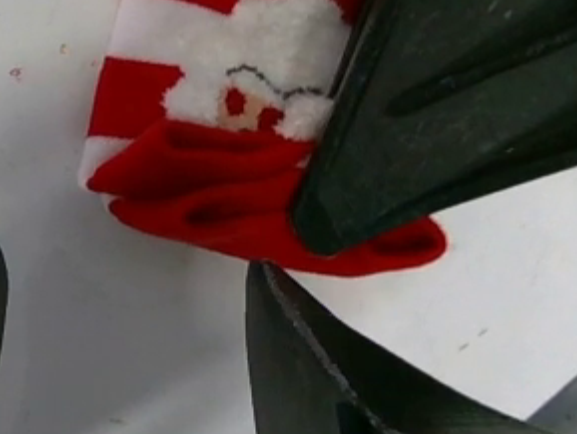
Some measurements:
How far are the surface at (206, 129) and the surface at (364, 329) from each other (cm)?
Around 7.4 cm.
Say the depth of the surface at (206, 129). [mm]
Around 174 mm.
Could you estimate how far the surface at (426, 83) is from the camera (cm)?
About 16.5 cm.
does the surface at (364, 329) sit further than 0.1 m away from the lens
yes
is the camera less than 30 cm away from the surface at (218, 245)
yes
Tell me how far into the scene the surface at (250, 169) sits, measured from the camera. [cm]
About 17.5 cm.
